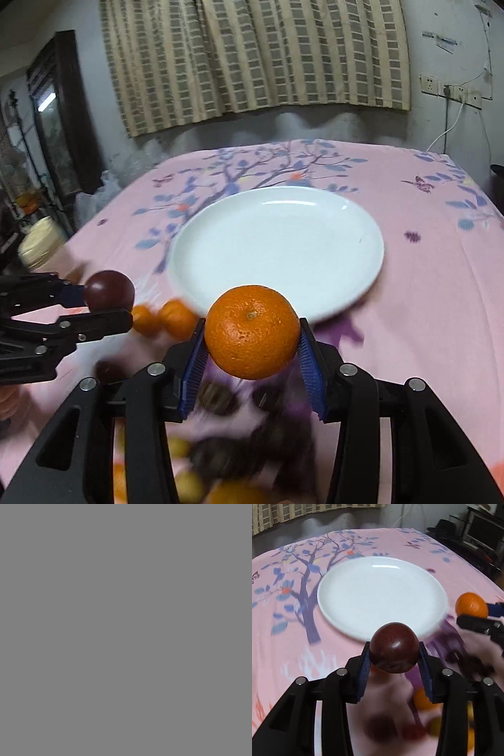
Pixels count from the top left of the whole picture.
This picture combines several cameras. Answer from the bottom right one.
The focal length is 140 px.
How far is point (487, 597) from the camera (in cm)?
34.9
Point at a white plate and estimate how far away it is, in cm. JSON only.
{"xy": [355, 607], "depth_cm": 25.4}
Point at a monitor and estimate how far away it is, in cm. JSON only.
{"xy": [484, 530], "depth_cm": 104.8}
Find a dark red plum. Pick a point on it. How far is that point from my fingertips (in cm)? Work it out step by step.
Where the fingertips would meet: pixel (393, 648), depth ≈ 13.1 cm
Dark red plum: pixel (394, 647), depth ≈ 9.3 cm
Ahead = object depth - fingertip depth = 9.3 - 13.1 = -3.8 cm
Right of the fingertips ≈ 0.1 cm
Down from the fingertips ≈ -1.1 cm
Straight-line distance = sqrt(ahead^2 + right^2 + down^2) = sqrt((-3.8)^2 + 0.1^2 + (-1.1)^2) = 4.0 cm
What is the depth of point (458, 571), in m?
0.418
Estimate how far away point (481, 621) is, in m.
0.127
